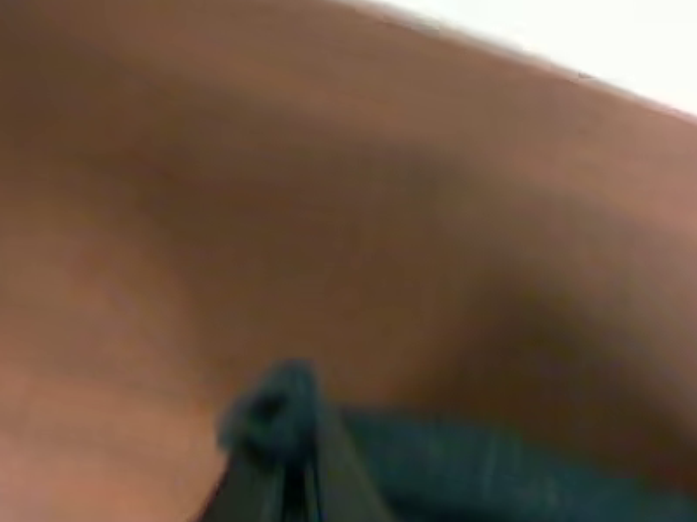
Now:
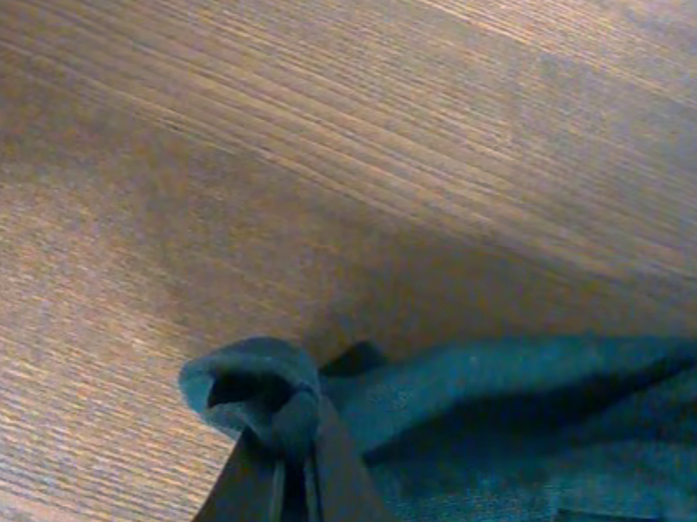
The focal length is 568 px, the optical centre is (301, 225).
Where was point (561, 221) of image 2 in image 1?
[429, 233]
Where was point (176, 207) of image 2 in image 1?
[233, 233]
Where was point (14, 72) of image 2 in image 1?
[148, 169]
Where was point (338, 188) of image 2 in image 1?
[313, 221]
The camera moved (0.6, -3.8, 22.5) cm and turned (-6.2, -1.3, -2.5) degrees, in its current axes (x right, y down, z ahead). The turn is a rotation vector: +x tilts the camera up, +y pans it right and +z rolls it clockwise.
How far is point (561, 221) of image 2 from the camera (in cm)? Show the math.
Same point in image 1: (429, 233)
Lens distortion: small
Corrected for the turn = (429, 233) rotated by (6.2, 1.3, 2.5) degrees = (444, 177)
Parallax in x = 444 - 561 = -117 px
Pixels from centre = 444 - 301 = 143 px
Depth = (focal length * move right - pixels from centre * move ahead) / parallax = (568 * 0.6 - 143 * 22.5) / (-117) = (340.8 - 3217.5) / (-117) = -2876.7 / (-117) = 24.6 cm
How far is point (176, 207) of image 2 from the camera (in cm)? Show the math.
Same point in image 1: (233, 233)
Lens distortion: small
Corrected for the turn = (233, 233) rotated by (6.2, 1.3, 2.5) degrees = (247, 169)
Parallax in x = 247 - 176 = 71 px
Pixels from centre = 247 - 301 = -54 px
Depth = (focal length * move right - pixels from centre * move ahead) / parallax = (568 * 0.6 - (-54) * 22.5) / 71 = (340.8 - (-1215)) / 71 = 1555.8 / 71 = 21.9 cm
